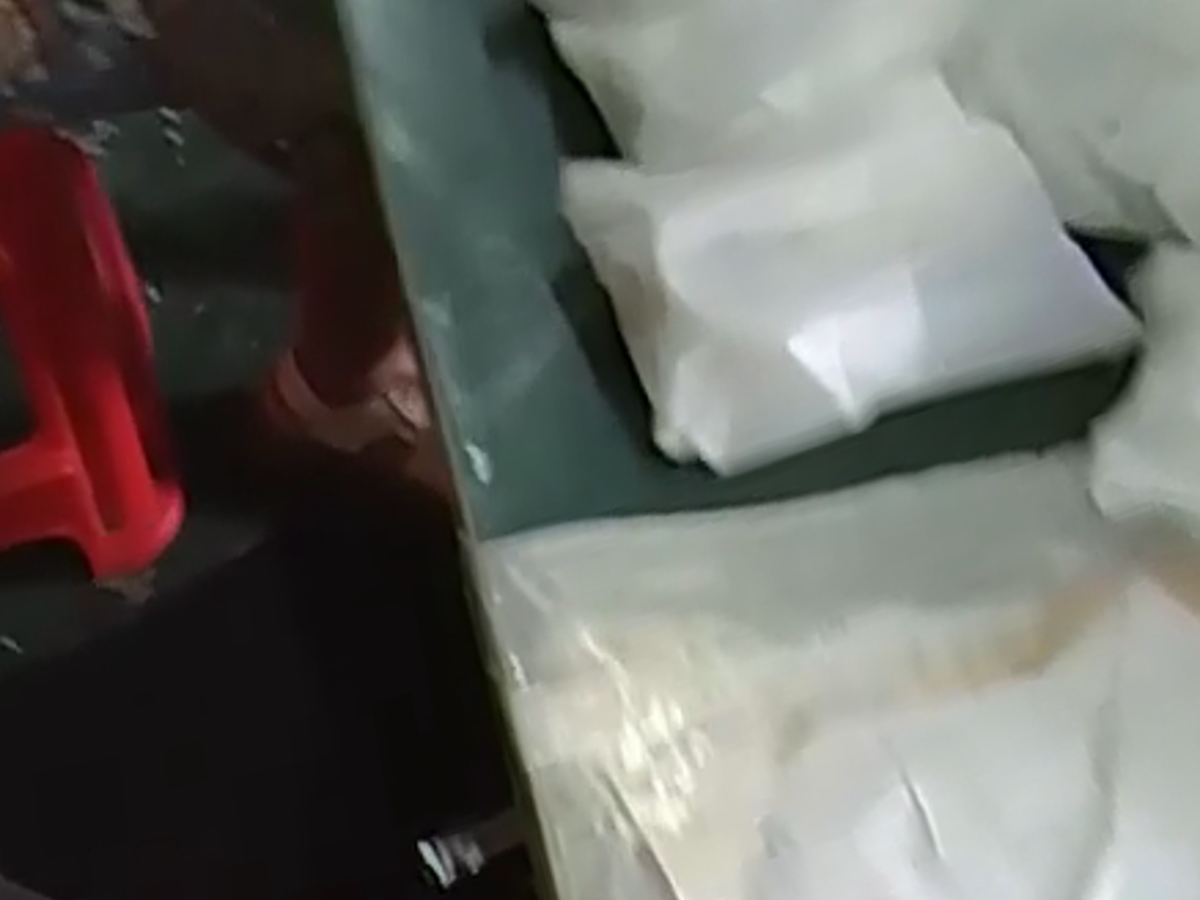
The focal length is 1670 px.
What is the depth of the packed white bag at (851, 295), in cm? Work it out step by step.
Opposite edges: (622, 335), (1052, 204)
Actual span ≈ 11.2 cm
Apparent span = √((1052 - 622)² + (335 - 204)²) = 450 px
Depth = focal length · actual span / apparent span = 1670 · 11.2 / 450 = 41.6 cm
